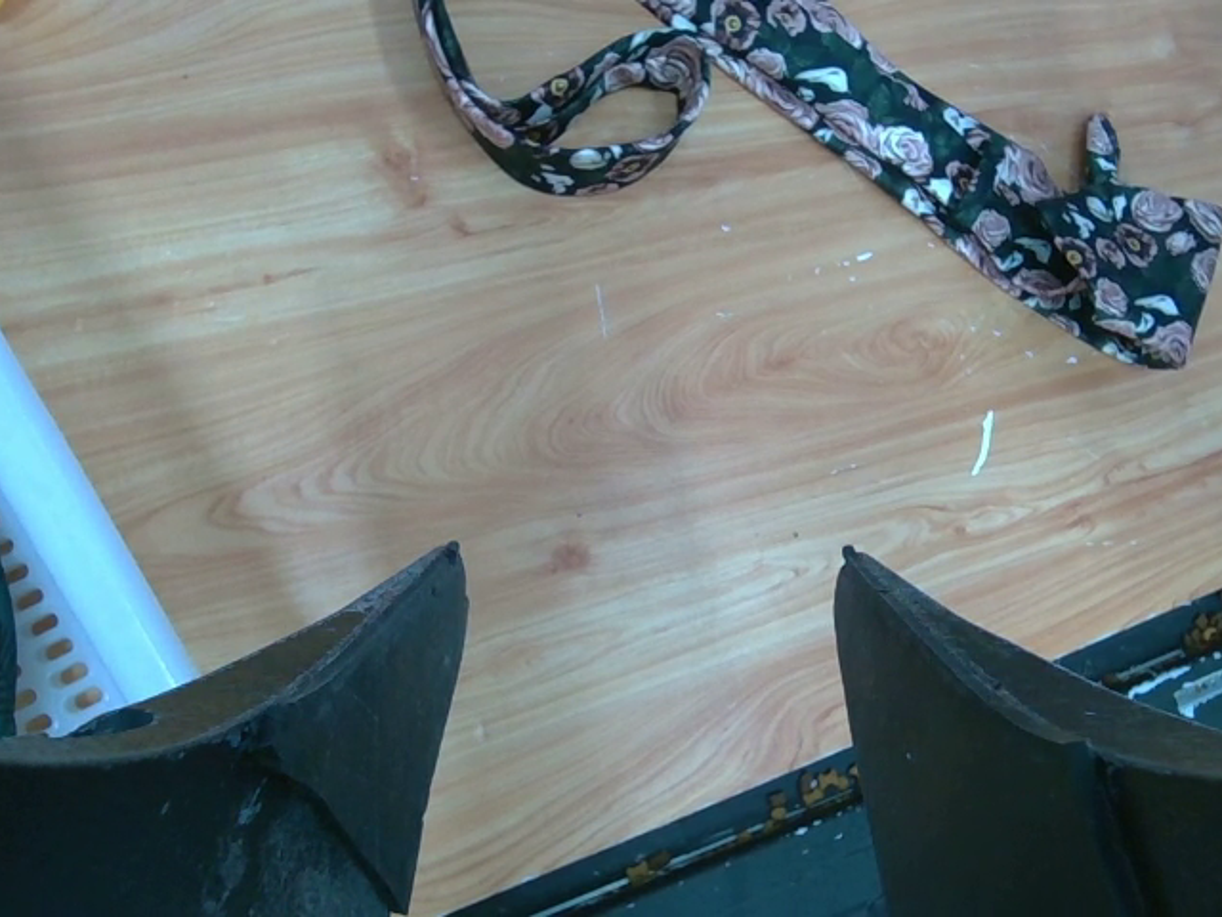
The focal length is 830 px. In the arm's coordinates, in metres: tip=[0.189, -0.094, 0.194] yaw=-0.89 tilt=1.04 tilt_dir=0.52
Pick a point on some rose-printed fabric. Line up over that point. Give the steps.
Rose-printed fabric: pixel (1096, 253)
Spot straight below the gripper: (522, 568)
Error right in the image ≈ 0.258 m
Error up in the image ≈ 0.150 m
Image right, in the arm's axes = (cos(yaw), sin(yaw)) = (cos(-0.89), sin(-0.89)) = (0.629, -0.777)
Image up, in the arm's axes = (-sin(yaw), cos(yaw)) = (0.777, 0.629)
Move = error right * image right + error up * image up = 0.258 * (0.629, -0.777) + 0.150 * (0.777, 0.629) = (0.279, -0.106) m
Target = tip + move = (0.189, -0.094) + (0.279, -0.106) = (0.468, -0.200) m
Distance to move = sqrt(0.279^2 + (-0.106)^2) = 0.298 m
Lined up before the move (within 0.02 m)? 0.298 >= 0.02, so no
